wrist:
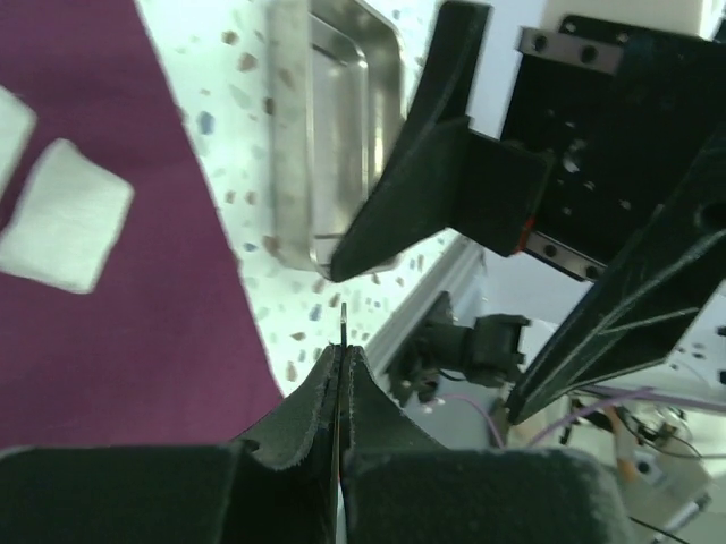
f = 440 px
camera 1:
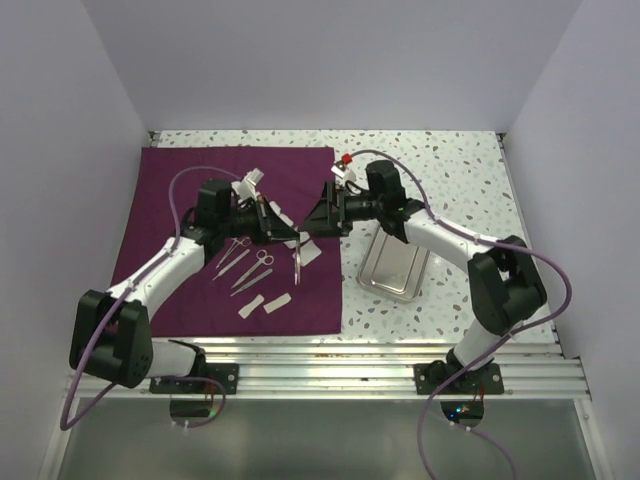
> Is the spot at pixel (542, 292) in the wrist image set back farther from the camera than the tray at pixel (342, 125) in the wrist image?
yes
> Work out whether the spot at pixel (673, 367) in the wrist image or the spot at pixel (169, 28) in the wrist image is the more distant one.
the spot at pixel (673, 367) in the wrist image
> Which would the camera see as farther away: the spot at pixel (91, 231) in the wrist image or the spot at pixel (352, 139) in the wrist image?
the spot at pixel (352, 139) in the wrist image
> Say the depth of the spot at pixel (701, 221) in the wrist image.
12.4 cm
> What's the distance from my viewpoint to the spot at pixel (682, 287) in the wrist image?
15.0 cm
